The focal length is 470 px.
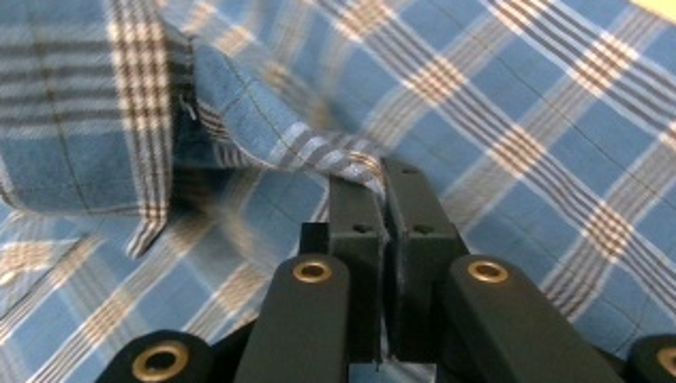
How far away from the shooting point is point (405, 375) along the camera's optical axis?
12.6cm

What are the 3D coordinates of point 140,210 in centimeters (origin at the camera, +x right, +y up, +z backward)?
(-7.0, -0.7, -16.2)

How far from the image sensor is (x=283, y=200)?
0.557 feet

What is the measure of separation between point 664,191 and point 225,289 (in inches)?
5.53

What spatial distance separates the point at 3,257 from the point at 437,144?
18.3cm

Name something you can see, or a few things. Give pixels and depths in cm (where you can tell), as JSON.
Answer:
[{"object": "collar", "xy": [65, 103]}, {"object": "plaid shirt", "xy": [538, 103], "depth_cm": 16.5}]

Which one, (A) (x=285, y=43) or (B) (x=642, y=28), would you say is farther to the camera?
(A) (x=285, y=43)

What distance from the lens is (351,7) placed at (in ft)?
0.636

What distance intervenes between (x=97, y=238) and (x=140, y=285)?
0.031m

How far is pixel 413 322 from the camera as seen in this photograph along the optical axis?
0.086 m

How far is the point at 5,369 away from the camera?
169mm

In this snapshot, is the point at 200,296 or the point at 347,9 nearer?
the point at 200,296

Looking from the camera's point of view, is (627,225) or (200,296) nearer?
(627,225)

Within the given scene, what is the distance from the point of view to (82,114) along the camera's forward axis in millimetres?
121

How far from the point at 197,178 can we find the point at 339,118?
6.0cm

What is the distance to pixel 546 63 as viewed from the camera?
17.0 cm

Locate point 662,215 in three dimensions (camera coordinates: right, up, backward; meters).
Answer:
(0.092, -0.007, -0.133)

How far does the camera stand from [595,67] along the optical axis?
0.164m
